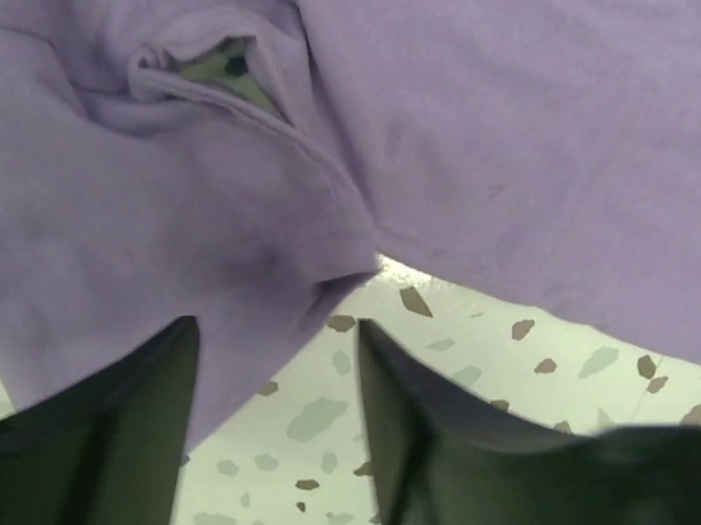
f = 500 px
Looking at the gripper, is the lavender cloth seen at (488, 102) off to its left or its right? right
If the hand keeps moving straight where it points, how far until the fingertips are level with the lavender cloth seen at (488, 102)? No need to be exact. 7 cm
